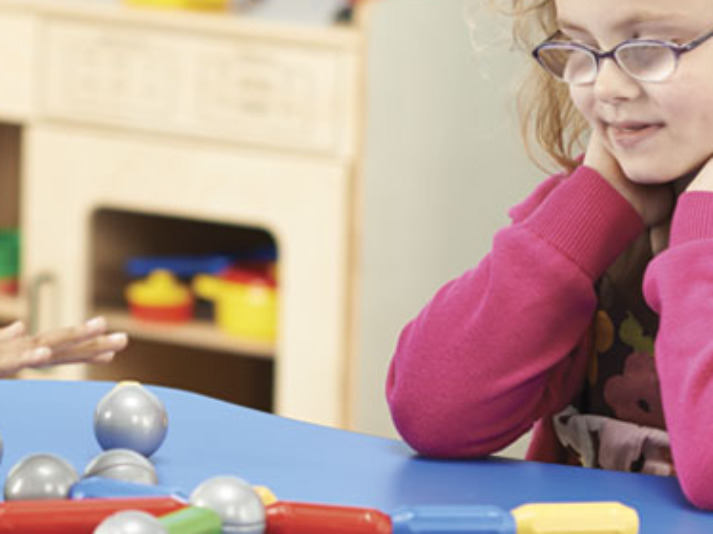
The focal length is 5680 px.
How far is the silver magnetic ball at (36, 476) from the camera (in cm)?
276.6
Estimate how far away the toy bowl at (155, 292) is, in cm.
524.8
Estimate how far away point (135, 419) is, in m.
2.88
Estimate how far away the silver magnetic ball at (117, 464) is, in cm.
281.1
